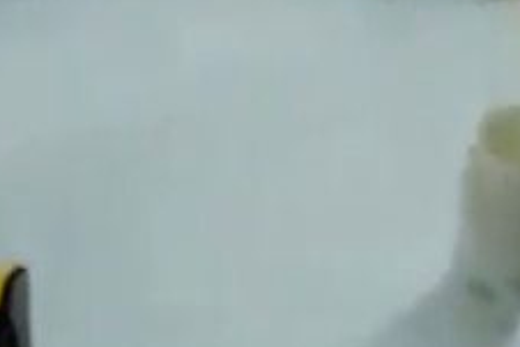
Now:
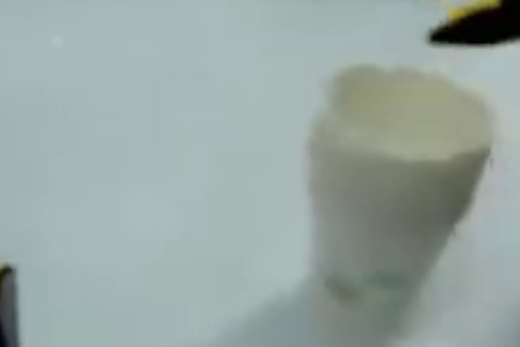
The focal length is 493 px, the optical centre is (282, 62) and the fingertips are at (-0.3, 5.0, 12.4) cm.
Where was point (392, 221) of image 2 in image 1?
out of view
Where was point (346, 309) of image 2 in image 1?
[485, 309]
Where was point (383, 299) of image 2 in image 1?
[513, 301]
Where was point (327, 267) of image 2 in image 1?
[470, 272]
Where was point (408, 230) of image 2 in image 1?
out of view
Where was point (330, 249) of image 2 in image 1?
[473, 254]
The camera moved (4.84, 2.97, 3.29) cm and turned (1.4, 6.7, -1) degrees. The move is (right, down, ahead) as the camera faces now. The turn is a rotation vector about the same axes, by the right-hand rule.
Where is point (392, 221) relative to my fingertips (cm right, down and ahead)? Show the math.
Same point in image 1: out of view, so can't triangulate
Depth ≈ 17.0 cm
Right of the camera ≈ 4.0 cm
Down from the camera ≈ 5.8 cm
From the fingertips = (right, down, depth) − fingertips = (4.0, 5.8, 17.0) − (-0.3, 5.0, 12.4) = (4.3, 0.8, 4.6) cm
Between the fingers? no
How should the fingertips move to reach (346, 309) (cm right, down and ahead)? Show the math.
Same point in image 1: (485, 309)
Lens distortion: too large to triangulate
Depth ≈ 21.9 cm
Right of the camera ≈ 3.1 cm
Down from the camera ≈ 12.1 cm
From the fingertips = (right, down, depth) − fingertips = (3.1, 12.1, 21.9) − (-0.3, 5.0, 12.4) = (3.4, 7.1, 9.5) cm
Between the fingers? no
